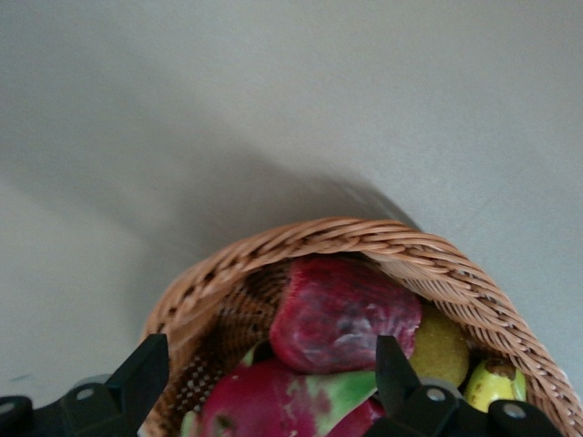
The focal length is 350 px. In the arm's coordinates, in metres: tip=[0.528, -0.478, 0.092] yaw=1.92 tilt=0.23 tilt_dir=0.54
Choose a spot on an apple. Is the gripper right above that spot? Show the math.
Apple: at (342, 315)
Spot straight below the gripper: (272, 318)
Error right in the image ≈ 0.036 m
Error up in the image ≈ 0.006 m
Image right, in the arm's axes = (cos(yaw), sin(yaw)) = (cos(1.92), sin(1.92)) = (-0.342, 0.940)
Image up, in the arm's axes = (-sin(yaw), cos(yaw)) = (-0.940, -0.342)
Move = error right × image right + error up × image up = 0.036 × (-0.342, 0.940) + 0.006 × (-0.940, -0.342) = (-0.018, 0.032) m
New position = tip + move = (0.528, -0.478) + (-0.018, 0.032) = (0.510, -0.446) m
Length of the move = √((-0.018)² + 0.032²) = 0.037 m
Lined up (within 0.02 m)? 0.037 ≥ 0.02, so no
